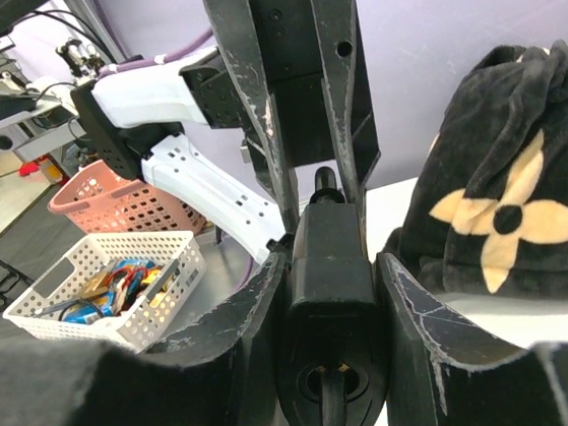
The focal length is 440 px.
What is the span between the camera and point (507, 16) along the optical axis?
0.619 meters

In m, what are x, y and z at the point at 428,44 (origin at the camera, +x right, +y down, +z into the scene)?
(0.227, -0.265, 0.664)

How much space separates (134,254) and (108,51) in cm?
37.8

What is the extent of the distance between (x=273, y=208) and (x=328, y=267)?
0.428 meters

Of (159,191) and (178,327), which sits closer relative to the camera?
(178,327)

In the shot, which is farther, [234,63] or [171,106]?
[171,106]

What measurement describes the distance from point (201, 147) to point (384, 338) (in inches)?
30.05

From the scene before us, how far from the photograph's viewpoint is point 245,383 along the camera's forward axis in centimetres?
6.5

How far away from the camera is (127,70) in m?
0.485

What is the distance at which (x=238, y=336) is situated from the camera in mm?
82

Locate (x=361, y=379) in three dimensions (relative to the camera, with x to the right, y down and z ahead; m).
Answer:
(0.018, 0.039, 0.101)

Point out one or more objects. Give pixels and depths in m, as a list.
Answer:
- black key (329, 418): 0.096 m

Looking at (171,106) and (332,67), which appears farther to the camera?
(171,106)

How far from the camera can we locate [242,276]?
76.6 cm

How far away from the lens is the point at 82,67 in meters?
3.557

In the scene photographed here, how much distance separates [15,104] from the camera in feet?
2.116

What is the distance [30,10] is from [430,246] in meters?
0.634

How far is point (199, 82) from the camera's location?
1.214 ft
